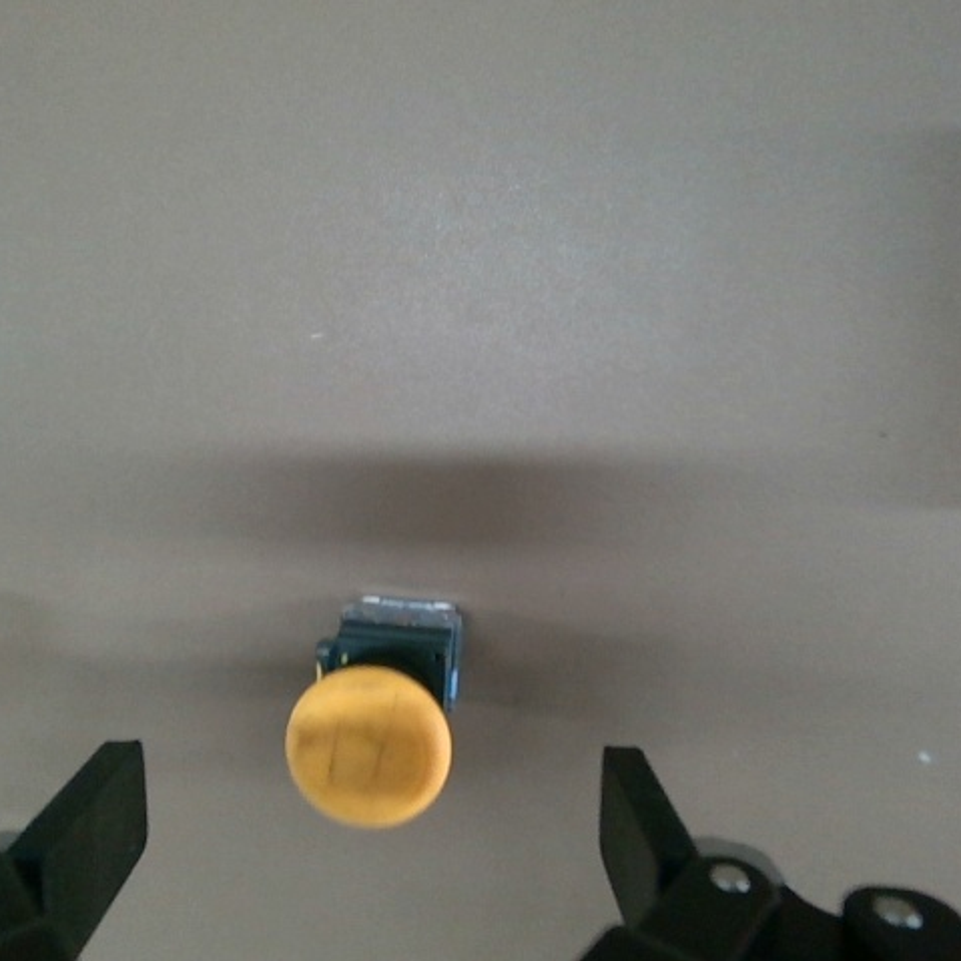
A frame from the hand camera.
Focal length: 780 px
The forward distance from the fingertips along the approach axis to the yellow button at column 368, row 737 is 14 mm.
